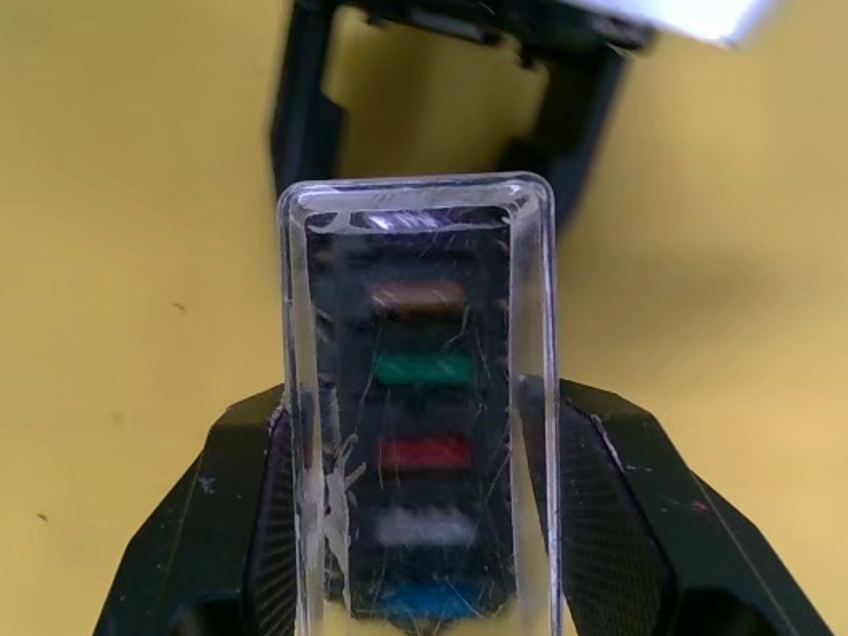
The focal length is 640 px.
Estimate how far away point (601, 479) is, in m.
0.072
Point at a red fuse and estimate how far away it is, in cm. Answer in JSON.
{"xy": [446, 453], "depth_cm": 9.5}
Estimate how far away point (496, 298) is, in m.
0.095
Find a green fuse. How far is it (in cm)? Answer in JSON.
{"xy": [440, 367], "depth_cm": 9.5}
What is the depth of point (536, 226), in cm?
9.4
